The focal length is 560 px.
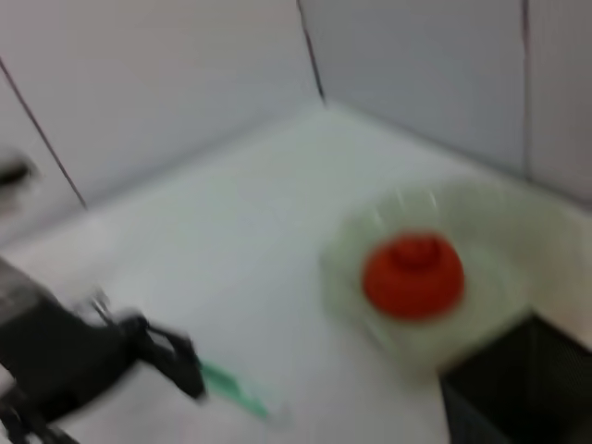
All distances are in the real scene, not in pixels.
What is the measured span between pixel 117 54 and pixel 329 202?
359mm

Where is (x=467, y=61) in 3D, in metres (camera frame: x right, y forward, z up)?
(0.176, 0.600, 0.172)

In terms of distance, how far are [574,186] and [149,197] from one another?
0.52 m

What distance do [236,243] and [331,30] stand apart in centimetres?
35.4

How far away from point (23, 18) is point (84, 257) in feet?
0.98

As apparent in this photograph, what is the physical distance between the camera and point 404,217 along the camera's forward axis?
1.865 feet

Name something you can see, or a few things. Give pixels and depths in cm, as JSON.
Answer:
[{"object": "pen holder", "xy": [518, 399], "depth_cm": 37.7}, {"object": "plate", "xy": [518, 278], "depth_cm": 48.6}]

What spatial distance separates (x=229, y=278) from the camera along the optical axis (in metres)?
0.58

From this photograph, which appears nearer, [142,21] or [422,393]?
[422,393]

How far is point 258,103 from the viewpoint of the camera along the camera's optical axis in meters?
0.88

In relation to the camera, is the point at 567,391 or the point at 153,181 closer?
the point at 567,391

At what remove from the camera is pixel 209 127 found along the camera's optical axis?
86.1 cm

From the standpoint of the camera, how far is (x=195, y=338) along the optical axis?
20.64 inches

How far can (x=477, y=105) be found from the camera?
621 mm

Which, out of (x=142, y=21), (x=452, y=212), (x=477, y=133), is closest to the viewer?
(x=452, y=212)

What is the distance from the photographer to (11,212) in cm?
78.3

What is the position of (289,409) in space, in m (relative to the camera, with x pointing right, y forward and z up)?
(-0.010, 0.438, -0.145)

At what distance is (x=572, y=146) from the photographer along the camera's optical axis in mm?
543
